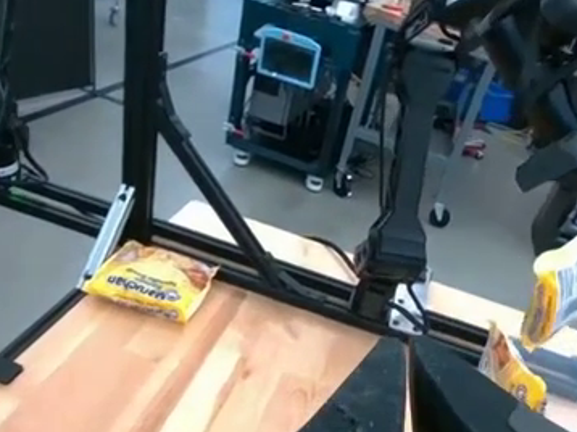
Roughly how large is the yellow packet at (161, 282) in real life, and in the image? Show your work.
Real size ≈ 13.7 cm
Endpoints: (103, 264), (203, 296)
Size in the image = √((203 - 103)² + (296 - 264)²) = 105 px
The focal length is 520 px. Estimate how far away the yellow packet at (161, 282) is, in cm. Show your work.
Depth = focal length × real size / size in the image = 520 × 13.7 / 105 = 67.8 cm
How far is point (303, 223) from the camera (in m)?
2.590
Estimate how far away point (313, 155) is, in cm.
294.8
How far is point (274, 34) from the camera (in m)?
2.482
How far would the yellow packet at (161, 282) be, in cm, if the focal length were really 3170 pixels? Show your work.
Depth = focal length × real size / size in the image = 3170 × 13.7 / 105 = 413.6 cm
